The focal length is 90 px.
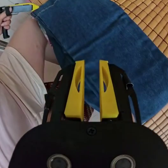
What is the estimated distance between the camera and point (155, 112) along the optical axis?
224 millimetres

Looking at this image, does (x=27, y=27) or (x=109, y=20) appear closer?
(x=109, y=20)

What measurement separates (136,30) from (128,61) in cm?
11.0

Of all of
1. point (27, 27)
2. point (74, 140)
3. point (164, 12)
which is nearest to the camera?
point (74, 140)

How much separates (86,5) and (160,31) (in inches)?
11.39

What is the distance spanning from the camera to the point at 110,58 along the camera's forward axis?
9.85 inches

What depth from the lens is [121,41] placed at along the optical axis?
0.770 feet

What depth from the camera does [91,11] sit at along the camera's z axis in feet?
0.808

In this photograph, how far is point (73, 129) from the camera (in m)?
0.054

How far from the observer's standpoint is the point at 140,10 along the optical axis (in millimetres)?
199

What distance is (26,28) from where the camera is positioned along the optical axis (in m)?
0.332

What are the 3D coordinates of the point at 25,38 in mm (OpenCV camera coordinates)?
(-270, -186, 322)

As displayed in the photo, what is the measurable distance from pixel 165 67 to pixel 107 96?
0.262 meters

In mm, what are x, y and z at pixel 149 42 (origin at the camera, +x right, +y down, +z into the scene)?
(206, -120, 209)

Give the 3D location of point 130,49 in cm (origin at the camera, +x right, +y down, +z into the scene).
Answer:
(13.9, -9.9, 23.0)

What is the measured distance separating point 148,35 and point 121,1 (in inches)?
6.84

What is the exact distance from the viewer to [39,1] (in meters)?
0.364

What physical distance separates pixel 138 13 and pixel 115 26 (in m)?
0.110

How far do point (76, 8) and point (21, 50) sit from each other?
283 millimetres

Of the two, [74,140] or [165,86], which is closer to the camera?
[74,140]

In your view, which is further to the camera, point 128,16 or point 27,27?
point 27,27

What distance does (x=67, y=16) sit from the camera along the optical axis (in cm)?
27.3

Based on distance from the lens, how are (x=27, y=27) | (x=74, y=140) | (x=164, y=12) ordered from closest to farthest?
(x=74, y=140) < (x=164, y=12) < (x=27, y=27)
